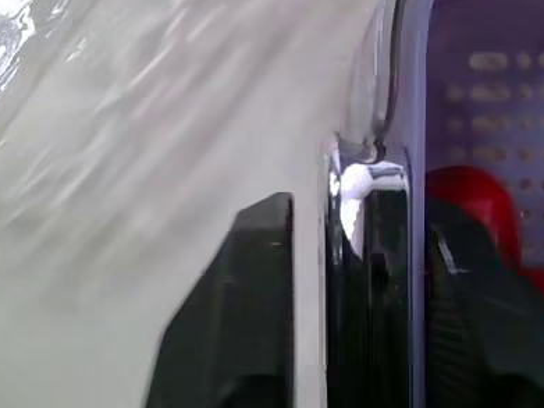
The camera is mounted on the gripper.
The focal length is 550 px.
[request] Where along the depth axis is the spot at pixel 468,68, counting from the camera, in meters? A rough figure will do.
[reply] around 0.13 meters
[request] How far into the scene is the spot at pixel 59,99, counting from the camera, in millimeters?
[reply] around 144 millimeters
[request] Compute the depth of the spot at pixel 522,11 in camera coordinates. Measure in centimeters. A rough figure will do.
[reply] around 12 centimeters
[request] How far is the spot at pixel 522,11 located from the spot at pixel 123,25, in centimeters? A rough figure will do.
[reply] around 10 centimeters
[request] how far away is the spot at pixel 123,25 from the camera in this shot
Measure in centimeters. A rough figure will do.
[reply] around 14 centimeters
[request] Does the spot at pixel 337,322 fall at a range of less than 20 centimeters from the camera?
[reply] yes
